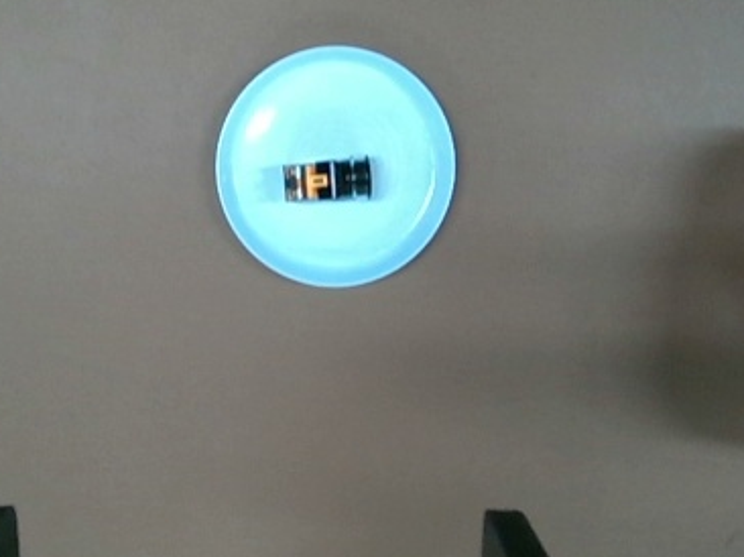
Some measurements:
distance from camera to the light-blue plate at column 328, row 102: 61.8 centimetres.
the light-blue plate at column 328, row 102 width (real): 18.6 centimetres.
